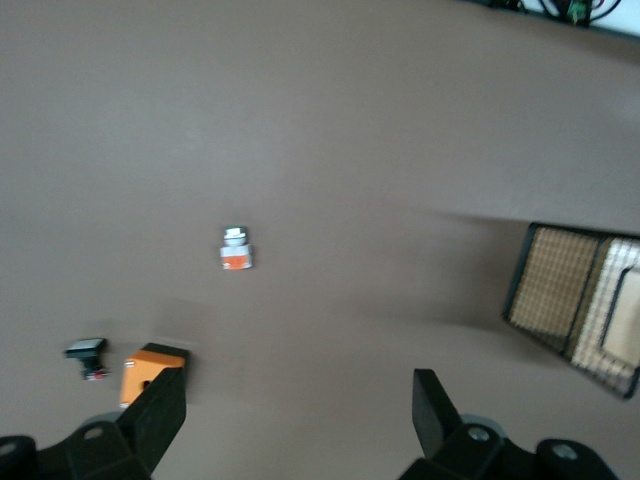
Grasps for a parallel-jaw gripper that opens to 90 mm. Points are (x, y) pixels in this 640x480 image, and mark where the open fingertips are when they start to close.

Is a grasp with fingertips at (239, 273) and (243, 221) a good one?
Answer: Yes

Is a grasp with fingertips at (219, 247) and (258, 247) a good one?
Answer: Yes

